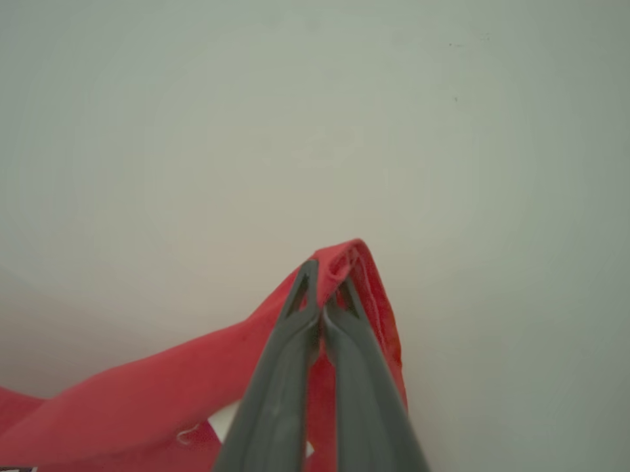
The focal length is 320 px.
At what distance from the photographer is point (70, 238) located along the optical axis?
0.28m

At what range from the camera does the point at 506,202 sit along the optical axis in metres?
0.22

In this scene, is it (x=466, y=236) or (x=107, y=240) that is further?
(x=107, y=240)

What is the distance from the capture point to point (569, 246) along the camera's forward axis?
0.21 m

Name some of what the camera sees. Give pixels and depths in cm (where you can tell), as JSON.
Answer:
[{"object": "pale table", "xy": [504, 164], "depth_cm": 22.9}, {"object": "garment", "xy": [129, 387]}]

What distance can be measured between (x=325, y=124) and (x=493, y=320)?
18.9 centimetres

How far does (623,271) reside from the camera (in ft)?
0.64

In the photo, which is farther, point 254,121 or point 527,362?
point 254,121

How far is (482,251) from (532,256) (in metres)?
0.04

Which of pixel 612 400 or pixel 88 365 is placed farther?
pixel 88 365

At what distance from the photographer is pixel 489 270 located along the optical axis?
8.04 inches

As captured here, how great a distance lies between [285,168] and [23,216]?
0.24m

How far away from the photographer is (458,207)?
22.5cm

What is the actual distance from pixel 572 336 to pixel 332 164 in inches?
8.19

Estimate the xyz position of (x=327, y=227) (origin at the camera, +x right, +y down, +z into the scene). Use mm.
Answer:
(9, -6, 236)

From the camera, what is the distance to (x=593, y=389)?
206 millimetres

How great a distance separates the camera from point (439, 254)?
21.1 cm

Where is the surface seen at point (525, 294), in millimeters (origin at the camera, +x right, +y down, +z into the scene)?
(138, 38, 199)
